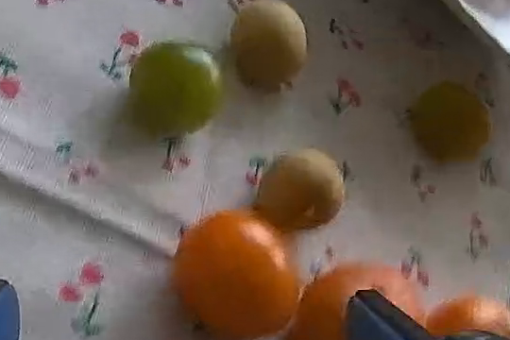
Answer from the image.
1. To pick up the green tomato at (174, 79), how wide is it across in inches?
about 1 inch
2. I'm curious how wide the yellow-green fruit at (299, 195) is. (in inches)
about 1 inch
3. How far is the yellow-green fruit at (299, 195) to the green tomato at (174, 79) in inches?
about 2 inches
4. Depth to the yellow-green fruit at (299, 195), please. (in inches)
about 8 inches
